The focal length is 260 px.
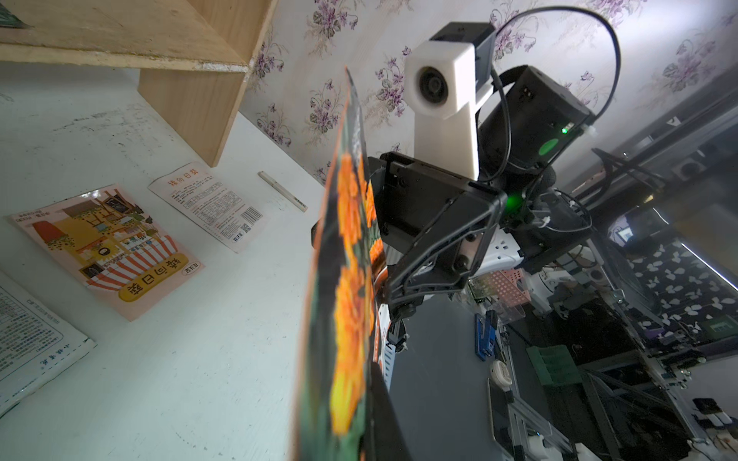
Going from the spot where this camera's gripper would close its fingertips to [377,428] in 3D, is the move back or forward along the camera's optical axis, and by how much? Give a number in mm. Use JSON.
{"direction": "back", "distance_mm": 31}

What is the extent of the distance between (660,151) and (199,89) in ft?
2.955

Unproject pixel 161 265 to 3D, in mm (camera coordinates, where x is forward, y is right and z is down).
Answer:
(370, -290, 51)

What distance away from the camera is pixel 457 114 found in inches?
6.35

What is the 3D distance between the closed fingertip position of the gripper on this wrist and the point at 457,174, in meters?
0.139

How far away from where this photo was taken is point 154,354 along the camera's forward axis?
0.315 meters

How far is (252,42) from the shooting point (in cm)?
38.0

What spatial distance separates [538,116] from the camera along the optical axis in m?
0.205

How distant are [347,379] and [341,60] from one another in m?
0.727

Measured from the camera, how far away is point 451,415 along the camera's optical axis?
0.547 metres

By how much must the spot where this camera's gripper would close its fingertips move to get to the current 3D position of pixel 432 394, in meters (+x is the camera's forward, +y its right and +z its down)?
(0.452, 0.144, 0.281)

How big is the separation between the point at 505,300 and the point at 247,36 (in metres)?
0.954

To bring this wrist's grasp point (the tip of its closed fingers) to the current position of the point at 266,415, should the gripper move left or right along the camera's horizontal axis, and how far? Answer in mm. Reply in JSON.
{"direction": "left", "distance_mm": 133}

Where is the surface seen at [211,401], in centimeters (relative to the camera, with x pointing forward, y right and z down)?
(32.3, -19.1, 20.4)

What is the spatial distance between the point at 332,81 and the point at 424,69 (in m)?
0.607

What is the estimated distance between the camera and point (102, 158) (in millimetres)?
404

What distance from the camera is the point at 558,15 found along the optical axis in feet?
1.735

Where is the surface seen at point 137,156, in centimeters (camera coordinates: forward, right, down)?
(44.0, -38.6, -11.2)

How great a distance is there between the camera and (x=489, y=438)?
0.578 meters

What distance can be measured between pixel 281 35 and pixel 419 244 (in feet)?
2.366

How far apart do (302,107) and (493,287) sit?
0.786m

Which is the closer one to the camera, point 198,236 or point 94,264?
point 94,264

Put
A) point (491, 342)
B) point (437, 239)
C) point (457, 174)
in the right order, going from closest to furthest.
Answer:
point (437, 239)
point (457, 174)
point (491, 342)

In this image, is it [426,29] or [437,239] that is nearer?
[437,239]

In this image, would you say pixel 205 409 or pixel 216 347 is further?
pixel 216 347

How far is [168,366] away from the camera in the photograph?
0.317 m

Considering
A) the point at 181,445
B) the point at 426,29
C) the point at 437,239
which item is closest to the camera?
the point at 437,239
